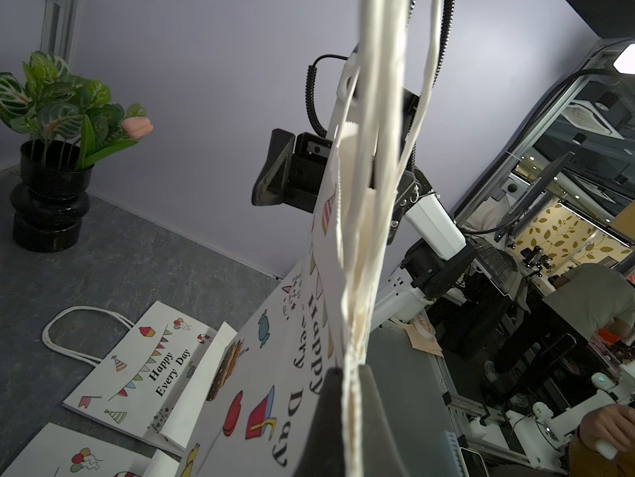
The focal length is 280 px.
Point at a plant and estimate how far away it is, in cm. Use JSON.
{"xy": [60, 104], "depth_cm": 45.2}
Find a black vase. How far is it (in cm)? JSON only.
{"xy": [50, 200], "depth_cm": 49.2}
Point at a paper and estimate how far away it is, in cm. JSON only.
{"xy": [127, 394], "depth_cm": 44.2}
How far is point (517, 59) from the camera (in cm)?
66.3
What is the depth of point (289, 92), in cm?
65.3
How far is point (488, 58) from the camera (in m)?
0.658
